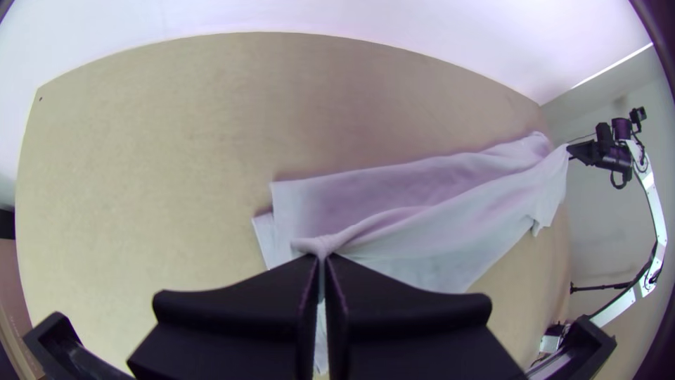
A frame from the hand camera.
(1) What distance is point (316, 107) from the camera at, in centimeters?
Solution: Estimated at 24.4 cm.
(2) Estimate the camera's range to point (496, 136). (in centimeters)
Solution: 35.6 cm.
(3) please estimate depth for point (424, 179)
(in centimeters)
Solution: Somewhere near 25.6 cm.
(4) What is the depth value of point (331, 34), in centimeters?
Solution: Roughly 27.9 cm.
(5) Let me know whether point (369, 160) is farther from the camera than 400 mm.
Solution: no
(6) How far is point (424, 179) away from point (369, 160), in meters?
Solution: Close to 0.068 m.
